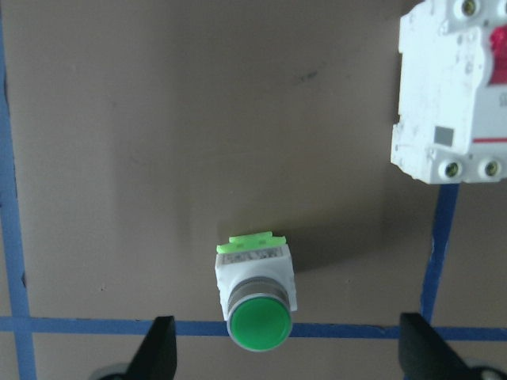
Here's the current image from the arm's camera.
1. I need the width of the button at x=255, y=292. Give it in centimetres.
Around 4 centimetres
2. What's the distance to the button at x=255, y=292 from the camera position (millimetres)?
Around 151 millimetres
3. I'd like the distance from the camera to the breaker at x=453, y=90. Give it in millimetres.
Around 146 millimetres
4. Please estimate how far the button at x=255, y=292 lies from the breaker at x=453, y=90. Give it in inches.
Around 4 inches
